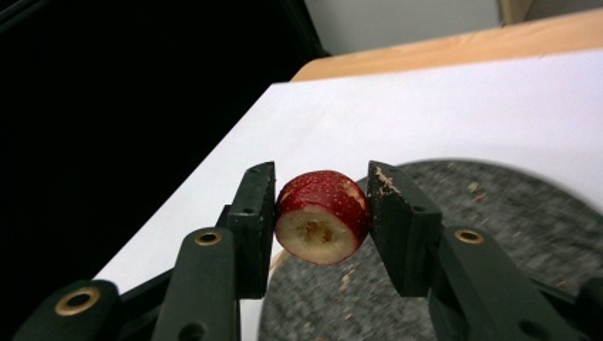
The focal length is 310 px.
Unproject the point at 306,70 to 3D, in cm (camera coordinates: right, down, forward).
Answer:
(1.0, -18.8, 58.1)

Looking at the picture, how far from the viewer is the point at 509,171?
0.192 metres

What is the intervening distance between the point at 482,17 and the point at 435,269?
1078 mm

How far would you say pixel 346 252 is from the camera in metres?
0.089

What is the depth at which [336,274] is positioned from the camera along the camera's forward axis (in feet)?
0.727

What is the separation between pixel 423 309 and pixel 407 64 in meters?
0.322

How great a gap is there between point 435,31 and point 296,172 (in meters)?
0.882

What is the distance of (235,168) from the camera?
1.443ft

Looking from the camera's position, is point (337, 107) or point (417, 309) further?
point (337, 107)

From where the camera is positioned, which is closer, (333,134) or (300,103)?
(333,134)

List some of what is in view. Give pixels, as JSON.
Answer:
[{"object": "plate", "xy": [499, 235]}]

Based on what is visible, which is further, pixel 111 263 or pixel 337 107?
pixel 111 263

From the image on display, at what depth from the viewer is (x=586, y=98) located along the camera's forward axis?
22.5 centimetres

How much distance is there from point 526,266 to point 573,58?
202 millimetres

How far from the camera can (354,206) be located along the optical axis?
0.087 m

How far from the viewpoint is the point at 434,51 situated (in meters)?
0.396

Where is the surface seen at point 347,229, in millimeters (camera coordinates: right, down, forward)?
(13, 16, 85)

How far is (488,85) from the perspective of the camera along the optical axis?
0.938 ft
